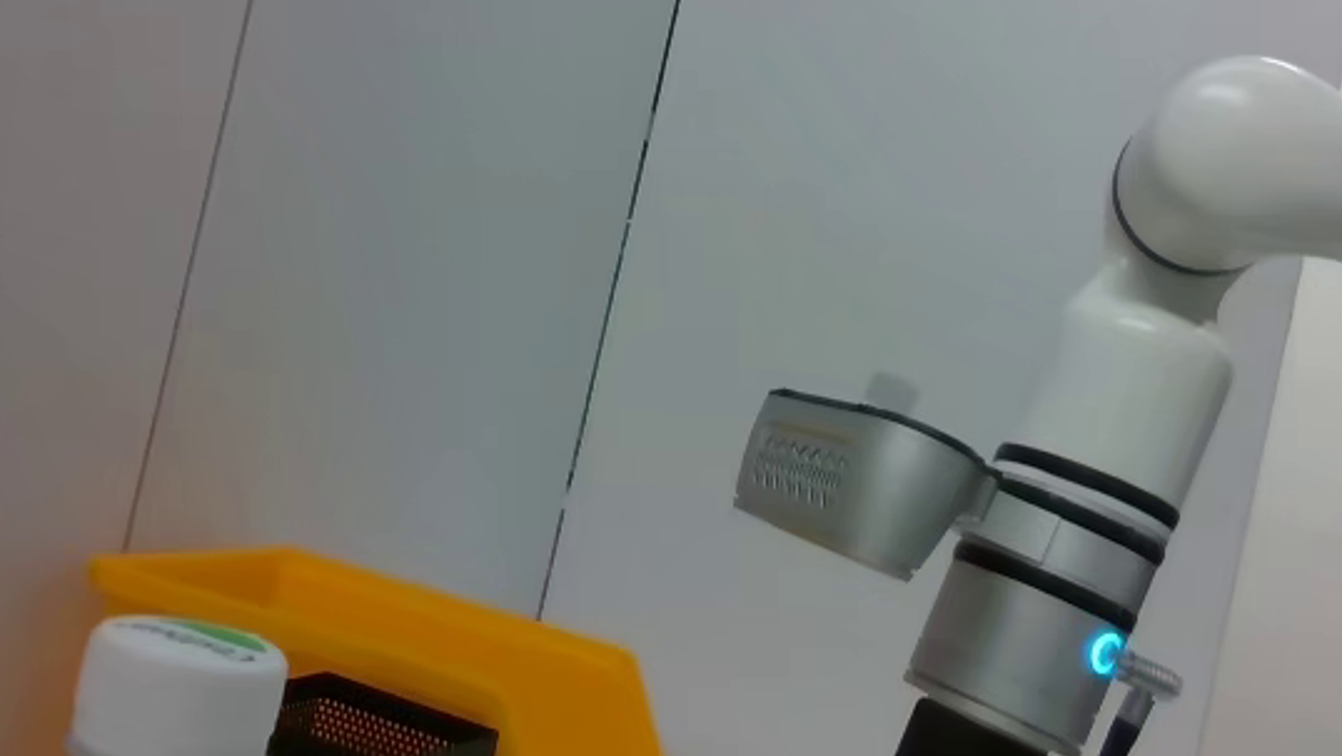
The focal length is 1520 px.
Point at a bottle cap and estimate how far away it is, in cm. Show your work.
Position in the image: (175, 697)
Endpoints: (82, 676), (275, 715)
Size in pixels = √((275 - 82)² + (715 - 676)²) = 197 px
Actual size ≈ 3.1 cm
Depth = focal length × actual size / size in pixels = 1520 × 3.1 / 197 = 23.9 cm
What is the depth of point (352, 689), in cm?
54.3
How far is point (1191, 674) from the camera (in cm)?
86.1
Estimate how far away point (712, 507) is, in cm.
99.0
